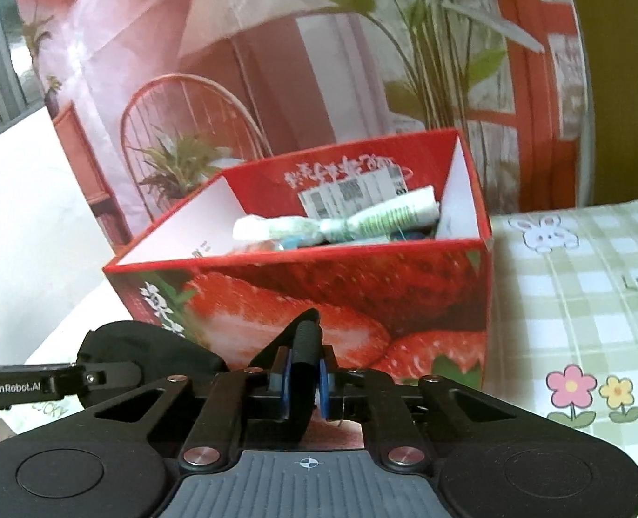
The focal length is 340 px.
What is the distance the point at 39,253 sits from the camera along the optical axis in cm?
91.1

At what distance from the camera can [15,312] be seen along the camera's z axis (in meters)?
0.856

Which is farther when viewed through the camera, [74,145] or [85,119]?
[74,145]

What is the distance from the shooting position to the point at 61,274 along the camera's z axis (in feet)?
3.212

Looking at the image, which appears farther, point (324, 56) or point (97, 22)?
point (97, 22)

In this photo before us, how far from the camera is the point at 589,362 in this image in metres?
0.194

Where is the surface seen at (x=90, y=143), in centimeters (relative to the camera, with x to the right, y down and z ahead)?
(-58.7, -30.9, 72.8)

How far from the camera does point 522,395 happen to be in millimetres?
199

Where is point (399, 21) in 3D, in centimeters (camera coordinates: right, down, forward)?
(11.1, -32.1, 38.1)

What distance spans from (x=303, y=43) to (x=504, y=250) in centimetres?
38.3

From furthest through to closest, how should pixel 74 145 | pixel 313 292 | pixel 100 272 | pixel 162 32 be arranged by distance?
pixel 100 272 > pixel 74 145 > pixel 162 32 > pixel 313 292

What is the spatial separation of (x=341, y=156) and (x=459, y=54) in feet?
0.758

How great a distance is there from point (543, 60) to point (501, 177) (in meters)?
0.191

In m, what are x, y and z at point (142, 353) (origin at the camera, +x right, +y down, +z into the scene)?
(-0.119, 0.063, 0.208)

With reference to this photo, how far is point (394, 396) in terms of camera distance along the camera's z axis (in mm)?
80

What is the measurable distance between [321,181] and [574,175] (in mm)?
368

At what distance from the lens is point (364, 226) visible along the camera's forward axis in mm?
365

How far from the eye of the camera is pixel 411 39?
392 mm

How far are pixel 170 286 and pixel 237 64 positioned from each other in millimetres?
399

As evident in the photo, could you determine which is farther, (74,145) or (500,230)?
(74,145)

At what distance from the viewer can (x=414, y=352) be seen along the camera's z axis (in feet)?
0.661

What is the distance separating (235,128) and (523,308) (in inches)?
19.53

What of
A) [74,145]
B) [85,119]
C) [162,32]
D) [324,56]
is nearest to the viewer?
[324,56]
